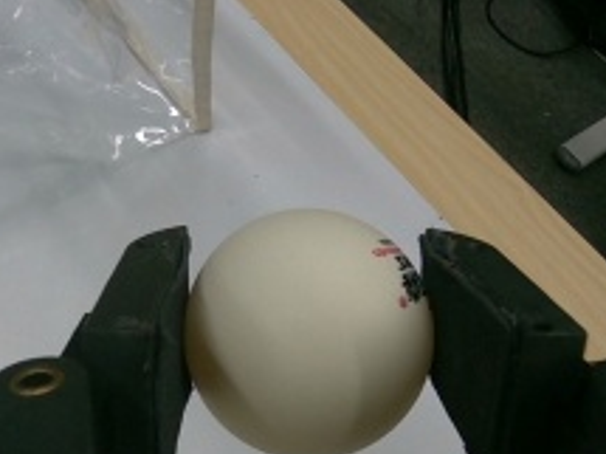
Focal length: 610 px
estimated depth of the white ball at (308, 331): 87 millimetres
camera-nearest of the spot at (455, 156) and the spot at (297, 353): the spot at (297, 353)
depth gap the spot at (562, 227) vs the spot at (176, 181): 79 millimetres
the spot at (77, 198) distance to camera: 337 millimetres
range to the spot at (407, 387): 91 millimetres
the spot at (94, 342) depth from viewpoint: 72 millimetres
dist the spot at (455, 156) to the white ball at (308, 331): 383 millimetres
